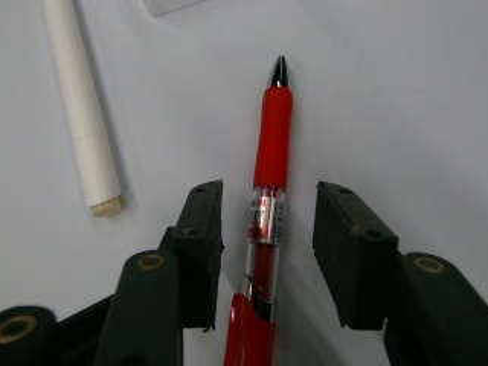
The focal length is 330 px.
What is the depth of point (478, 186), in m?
0.12
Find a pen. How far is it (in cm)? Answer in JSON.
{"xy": [250, 327], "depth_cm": 10.3}
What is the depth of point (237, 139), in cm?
13.1
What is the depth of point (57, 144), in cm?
13.6
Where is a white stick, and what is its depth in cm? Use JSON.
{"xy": [95, 166], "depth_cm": 12.3}
